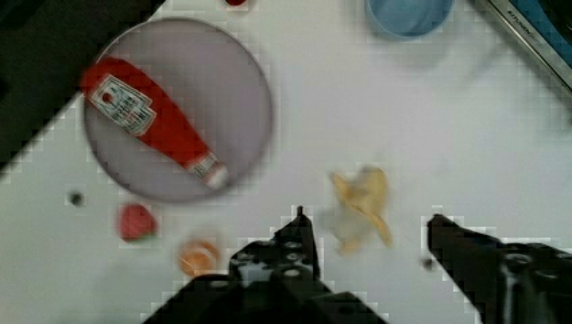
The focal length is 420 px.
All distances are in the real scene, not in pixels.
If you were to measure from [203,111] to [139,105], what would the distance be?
0.080m

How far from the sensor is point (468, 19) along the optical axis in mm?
554

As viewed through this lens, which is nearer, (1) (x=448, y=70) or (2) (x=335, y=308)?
(2) (x=335, y=308)

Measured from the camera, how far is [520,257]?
0.126 m

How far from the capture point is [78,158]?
55.0 centimetres

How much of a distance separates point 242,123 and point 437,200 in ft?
0.907

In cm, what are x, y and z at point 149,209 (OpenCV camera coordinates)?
(-18.9, 6.9, 55.1)

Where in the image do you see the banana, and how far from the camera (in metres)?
[364, 205], 0.547 metres

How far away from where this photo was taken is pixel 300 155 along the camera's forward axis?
0.548 meters

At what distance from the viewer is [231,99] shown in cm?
54.7

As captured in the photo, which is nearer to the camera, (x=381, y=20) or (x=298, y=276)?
(x=298, y=276)

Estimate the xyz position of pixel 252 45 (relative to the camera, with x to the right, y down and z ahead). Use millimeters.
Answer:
(-53, -149, 553)

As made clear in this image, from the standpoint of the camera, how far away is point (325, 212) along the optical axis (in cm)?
54.5

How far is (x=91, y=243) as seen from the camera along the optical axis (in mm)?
549

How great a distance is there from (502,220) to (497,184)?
49mm

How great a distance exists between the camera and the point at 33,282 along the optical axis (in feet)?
1.798

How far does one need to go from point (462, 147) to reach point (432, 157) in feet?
0.135
